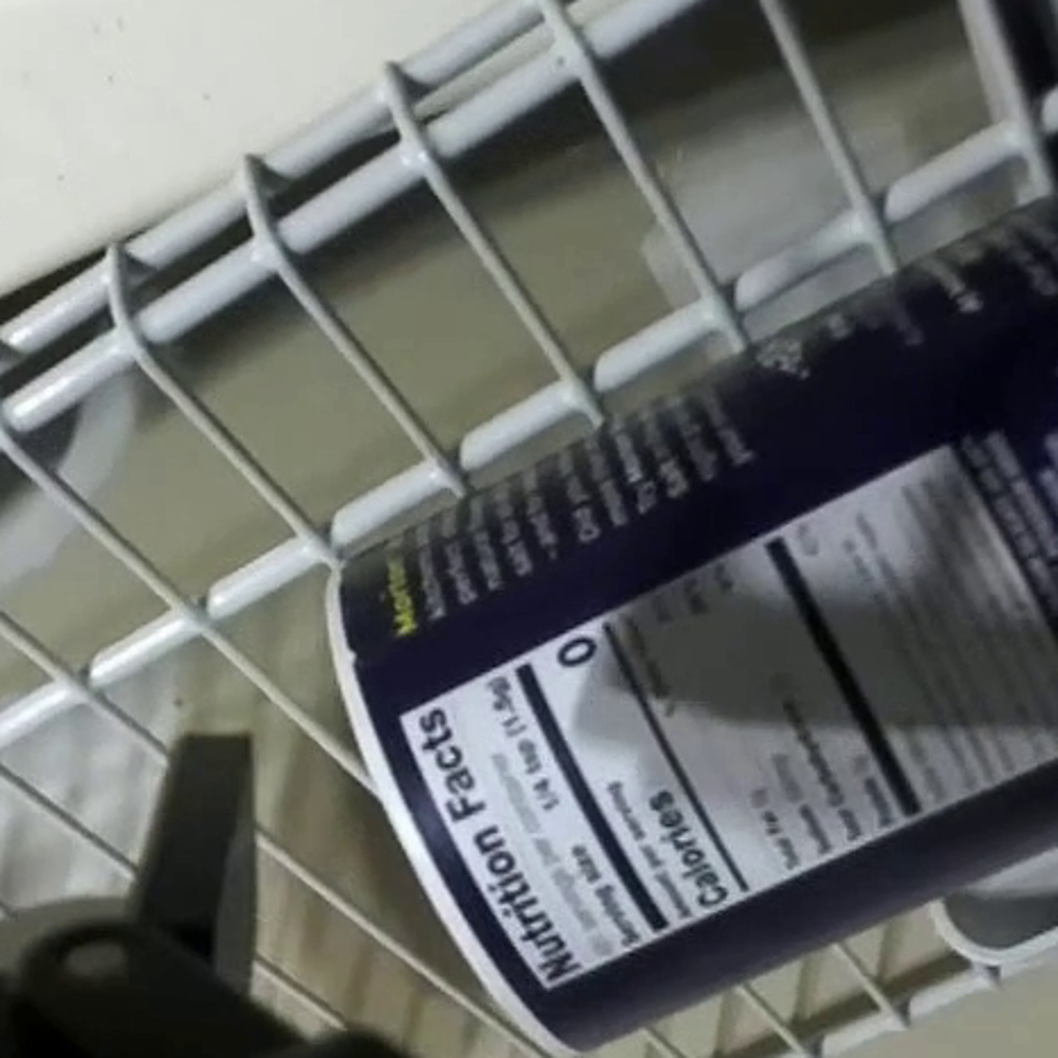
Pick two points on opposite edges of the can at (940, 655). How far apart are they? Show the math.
Physical size ≈ 7.7 cm
Edge pixels: (780, 334), (1037, 849)
Size in the image = √((1037 - 780)² + (849 - 334)²) = 576 px
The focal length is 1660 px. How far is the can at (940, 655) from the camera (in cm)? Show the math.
Distance = focal length · physical size / size in the image = 1660 · 7.7 / 576 = 22.2 cm
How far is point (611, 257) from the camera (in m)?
0.252
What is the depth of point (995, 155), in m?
0.248
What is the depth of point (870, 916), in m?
0.227
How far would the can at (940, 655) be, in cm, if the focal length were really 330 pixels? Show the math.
Distance = focal length · physical size / size in the image = 330 · 7.7 / 576 = 4.4 cm
